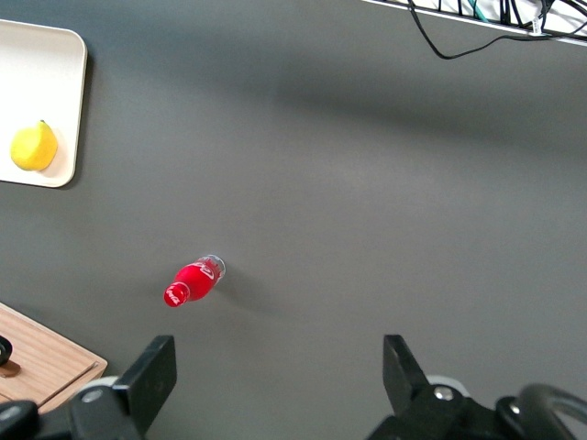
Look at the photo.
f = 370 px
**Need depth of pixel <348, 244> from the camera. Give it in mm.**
around 650 mm

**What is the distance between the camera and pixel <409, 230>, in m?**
around 0.644 m

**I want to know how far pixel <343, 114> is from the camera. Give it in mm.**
around 626 mm

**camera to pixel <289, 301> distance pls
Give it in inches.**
around 26.1 in

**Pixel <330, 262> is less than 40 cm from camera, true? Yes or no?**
no

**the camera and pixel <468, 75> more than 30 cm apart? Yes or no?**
yes

